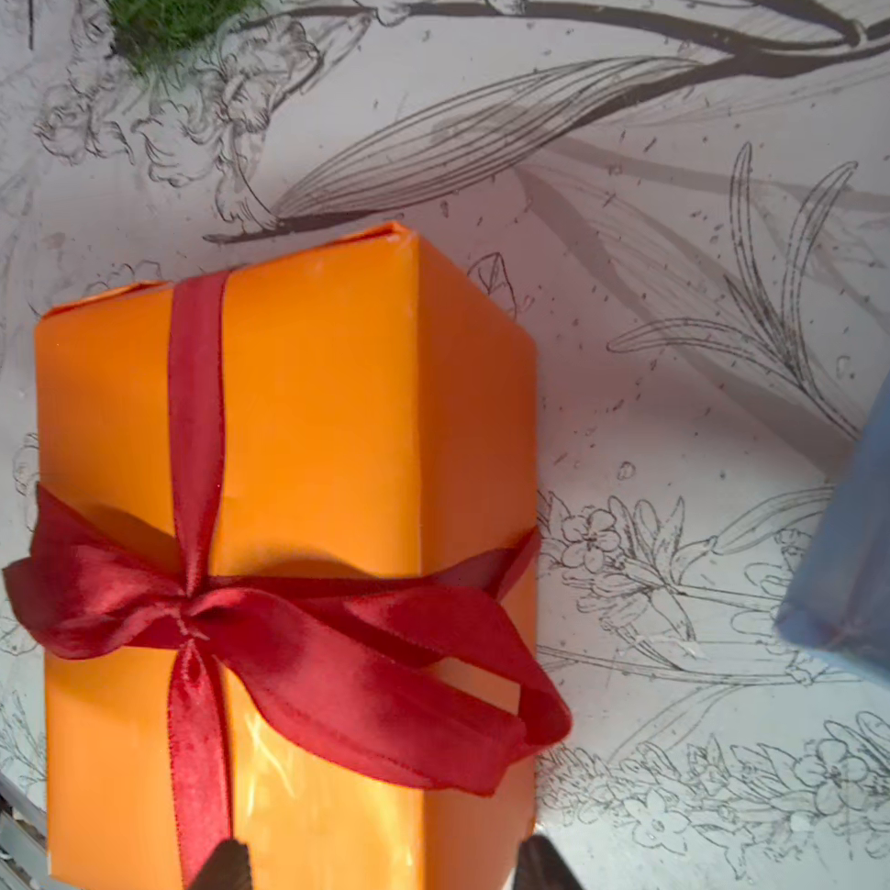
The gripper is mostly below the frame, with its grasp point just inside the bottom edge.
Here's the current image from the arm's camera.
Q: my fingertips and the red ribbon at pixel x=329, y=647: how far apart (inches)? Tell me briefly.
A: Around 2.1 inches, I'd say.
